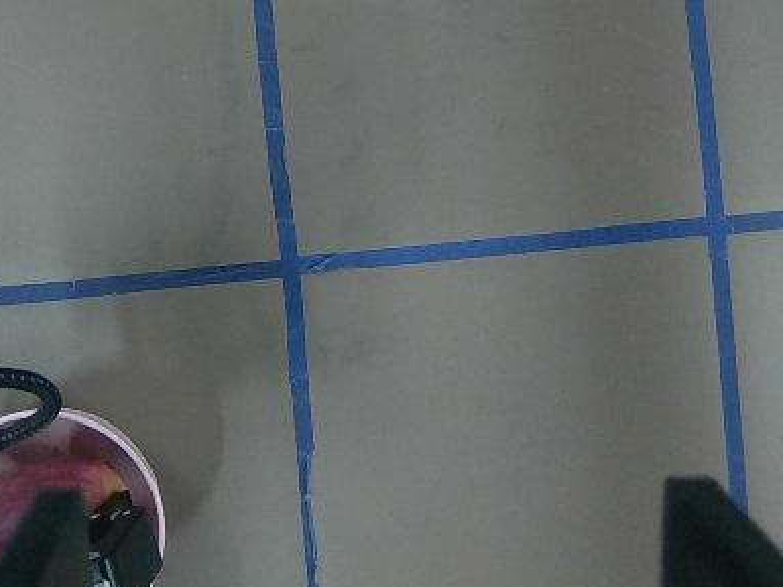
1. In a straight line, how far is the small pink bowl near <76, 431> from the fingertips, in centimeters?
36.1
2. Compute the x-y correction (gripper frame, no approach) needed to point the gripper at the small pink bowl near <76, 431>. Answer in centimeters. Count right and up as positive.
-13.0, -11.4
